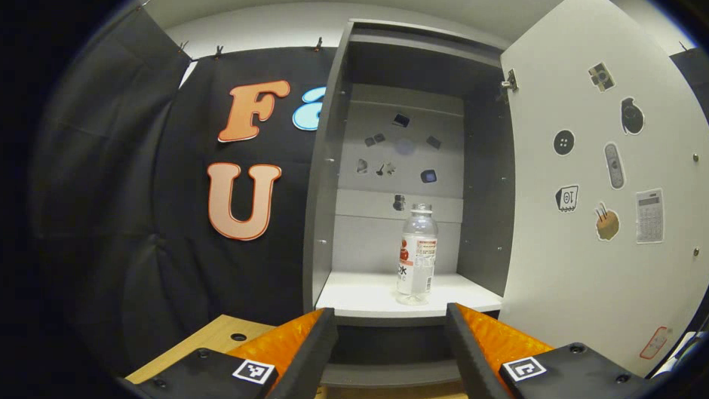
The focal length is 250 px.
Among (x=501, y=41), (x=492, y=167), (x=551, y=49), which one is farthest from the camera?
(x=501, y=41)

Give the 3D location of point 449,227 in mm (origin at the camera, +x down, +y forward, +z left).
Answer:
(89, 625, -262)

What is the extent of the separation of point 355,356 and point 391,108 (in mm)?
770

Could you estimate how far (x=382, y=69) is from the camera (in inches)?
21.98

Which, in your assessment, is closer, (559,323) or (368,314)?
(559,323)

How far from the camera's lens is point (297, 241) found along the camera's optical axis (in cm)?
79.5

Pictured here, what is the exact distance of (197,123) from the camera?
0.863m

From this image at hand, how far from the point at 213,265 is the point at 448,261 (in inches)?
33.86

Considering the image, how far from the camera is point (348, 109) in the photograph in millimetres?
672

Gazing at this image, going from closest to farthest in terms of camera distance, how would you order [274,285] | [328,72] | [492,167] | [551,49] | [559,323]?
[559,323] < [551,49] < [492,167] < [274,285] < [328,72]

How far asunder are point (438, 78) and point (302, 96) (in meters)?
0.568

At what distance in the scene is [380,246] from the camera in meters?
0.634

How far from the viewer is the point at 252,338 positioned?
2.157 feet

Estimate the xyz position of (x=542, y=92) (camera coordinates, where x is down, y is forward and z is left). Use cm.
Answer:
(-21.4, 28.0, -31.4)

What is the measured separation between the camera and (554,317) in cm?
21.1

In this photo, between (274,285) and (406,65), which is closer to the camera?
(406,65)

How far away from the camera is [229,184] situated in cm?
81.7

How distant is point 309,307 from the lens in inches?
13.18

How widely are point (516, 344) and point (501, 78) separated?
1.967 ft

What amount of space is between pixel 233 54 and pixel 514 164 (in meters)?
1.379

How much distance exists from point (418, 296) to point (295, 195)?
575 millimetres

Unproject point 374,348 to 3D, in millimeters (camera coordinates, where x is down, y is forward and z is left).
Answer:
(417, 486, -34)

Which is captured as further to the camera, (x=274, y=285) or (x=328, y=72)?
(x=328, y=72)
